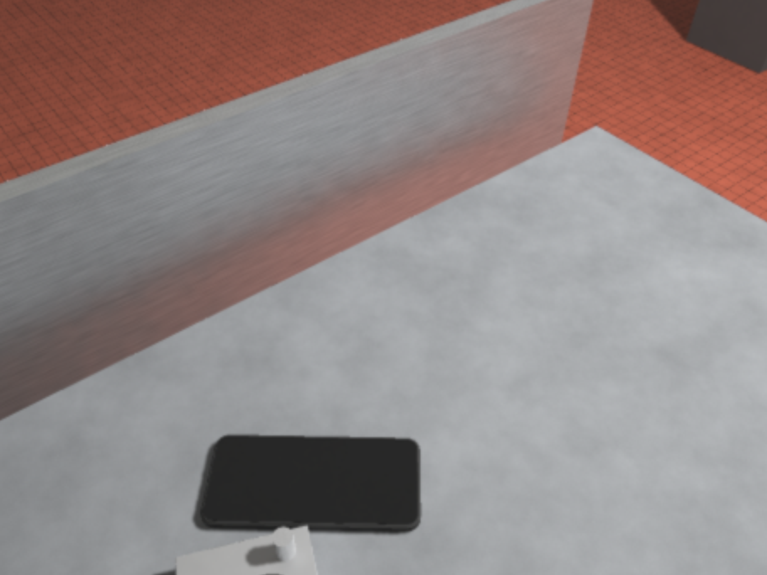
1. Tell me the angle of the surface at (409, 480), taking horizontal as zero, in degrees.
2°.
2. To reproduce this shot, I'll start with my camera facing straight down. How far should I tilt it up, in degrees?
46°.
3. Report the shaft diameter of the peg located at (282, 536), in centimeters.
1.2 cm.
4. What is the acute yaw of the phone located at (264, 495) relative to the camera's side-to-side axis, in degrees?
1°.
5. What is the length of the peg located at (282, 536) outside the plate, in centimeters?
2.0 cm.
